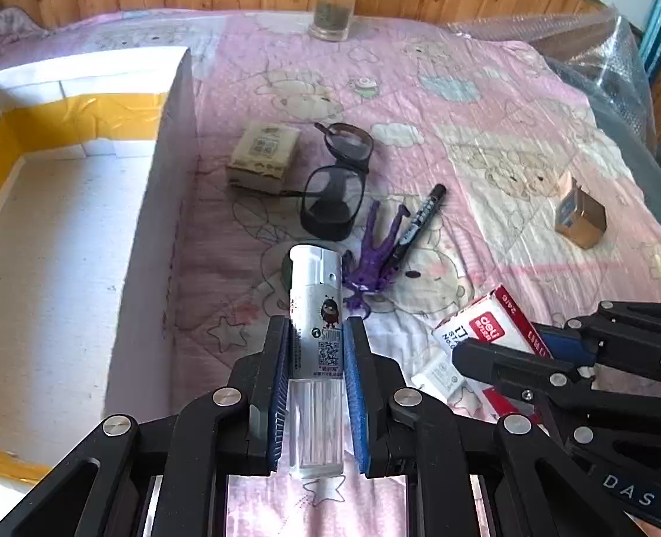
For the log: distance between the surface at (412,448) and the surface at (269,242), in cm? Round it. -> Measured point to point, the surface at (412,448) and the surface at (269,242) are 25 cm apart.
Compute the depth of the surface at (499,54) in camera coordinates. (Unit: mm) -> The distance between the lens and the surface at (499,54) is 615 mm.
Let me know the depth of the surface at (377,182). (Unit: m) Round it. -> Seen from the camera, the surface at (377,182) lies at a depth of 0.36 m.
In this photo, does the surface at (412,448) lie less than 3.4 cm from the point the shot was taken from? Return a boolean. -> false
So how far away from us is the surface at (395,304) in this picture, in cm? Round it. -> The distance from the camera to the surface at (395,304) is 29 cm.
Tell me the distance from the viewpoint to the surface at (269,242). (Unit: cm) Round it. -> The surface at (269,242) is at a depth of 30 cm.
